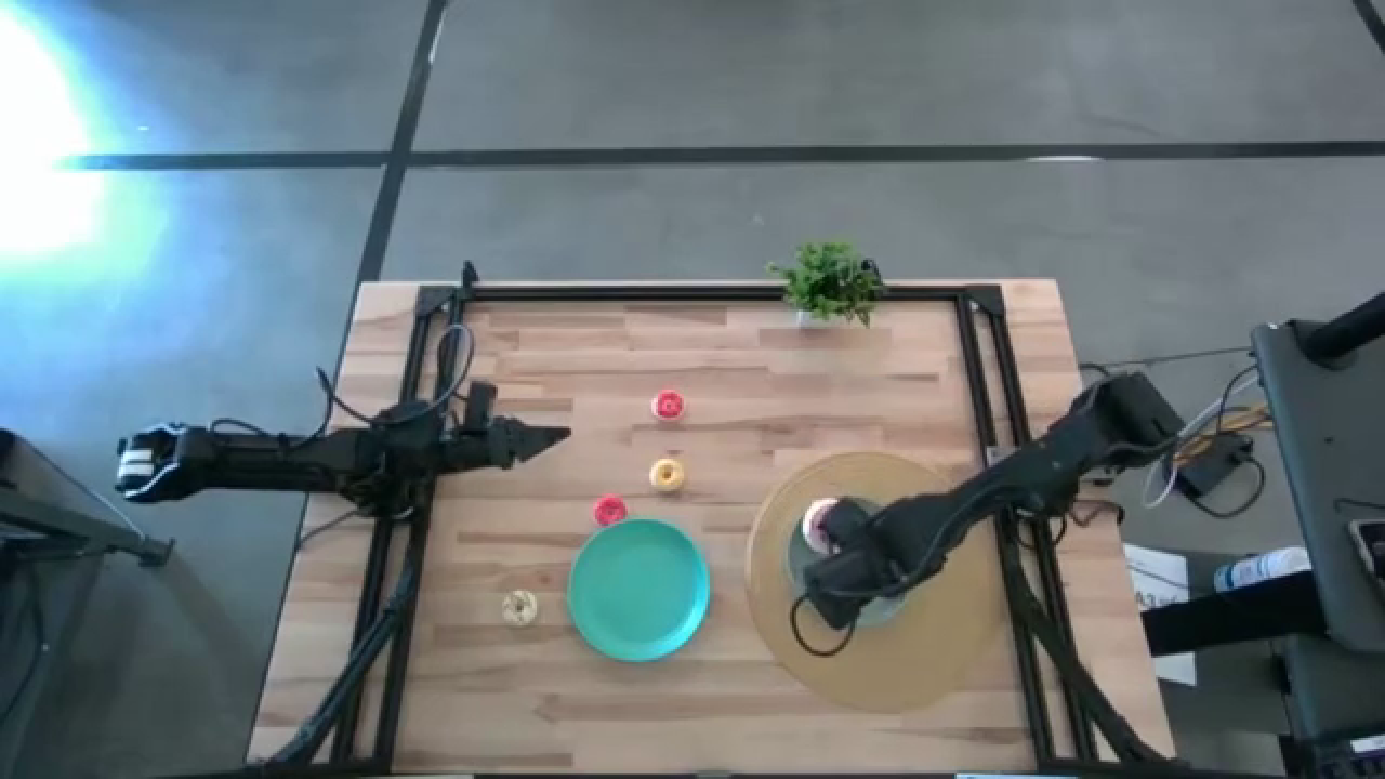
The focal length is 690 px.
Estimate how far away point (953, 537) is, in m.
0.67
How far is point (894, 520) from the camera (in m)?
0.70
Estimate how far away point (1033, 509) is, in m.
0.91
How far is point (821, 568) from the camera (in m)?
0.75
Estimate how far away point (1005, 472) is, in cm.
66.5
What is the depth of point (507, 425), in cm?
81.8
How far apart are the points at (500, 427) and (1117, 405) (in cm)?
65.9
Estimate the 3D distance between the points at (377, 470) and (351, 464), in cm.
3.8
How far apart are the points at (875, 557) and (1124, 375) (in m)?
0.31
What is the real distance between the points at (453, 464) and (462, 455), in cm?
1.6
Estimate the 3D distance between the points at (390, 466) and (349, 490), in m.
0.12
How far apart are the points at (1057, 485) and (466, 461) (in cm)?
73.9
